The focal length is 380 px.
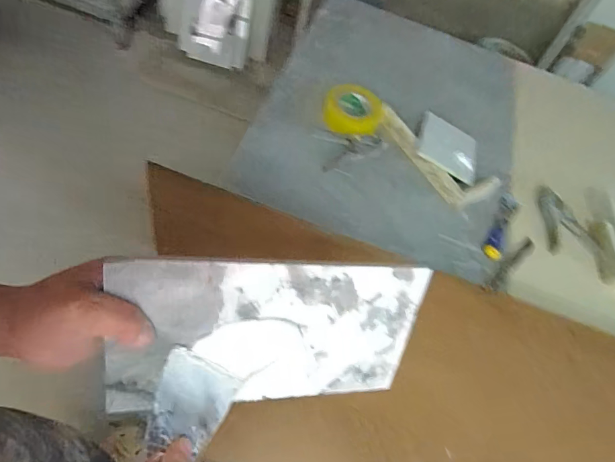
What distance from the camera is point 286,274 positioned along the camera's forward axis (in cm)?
31.7

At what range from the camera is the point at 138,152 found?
203.3cm

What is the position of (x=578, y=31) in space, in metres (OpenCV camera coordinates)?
(1.227, -0.905, 1.741)

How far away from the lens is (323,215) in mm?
768

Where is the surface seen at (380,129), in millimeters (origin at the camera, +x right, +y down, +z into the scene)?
(162, -224, 853)

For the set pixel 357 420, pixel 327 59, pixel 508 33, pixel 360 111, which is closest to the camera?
pixel 357 420

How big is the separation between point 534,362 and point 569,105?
98.2cm

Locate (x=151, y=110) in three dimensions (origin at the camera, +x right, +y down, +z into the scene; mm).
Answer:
(-792, -611, 1949)

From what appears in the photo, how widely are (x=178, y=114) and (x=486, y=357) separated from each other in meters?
1.792

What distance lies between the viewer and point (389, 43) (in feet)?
3.463

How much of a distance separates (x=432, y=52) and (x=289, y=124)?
18.23 inches

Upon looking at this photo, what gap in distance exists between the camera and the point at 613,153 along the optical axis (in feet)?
3.902

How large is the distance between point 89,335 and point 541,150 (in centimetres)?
139.1

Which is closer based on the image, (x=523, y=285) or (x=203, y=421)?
(x=203, y=421)

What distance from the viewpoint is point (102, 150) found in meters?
2.033

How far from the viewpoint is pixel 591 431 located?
0.609 meters

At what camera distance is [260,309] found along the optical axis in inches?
12.80

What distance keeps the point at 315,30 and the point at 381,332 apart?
0.924m

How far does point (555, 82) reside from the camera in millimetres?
1240

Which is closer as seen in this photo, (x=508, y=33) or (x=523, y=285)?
(x=523, y=285)

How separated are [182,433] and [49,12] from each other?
2365mm

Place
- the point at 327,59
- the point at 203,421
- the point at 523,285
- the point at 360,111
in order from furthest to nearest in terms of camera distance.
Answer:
the point at 327,59
the point at 360,111
the point at 523,285
the point at 203,421

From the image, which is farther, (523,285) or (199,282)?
(523,285)
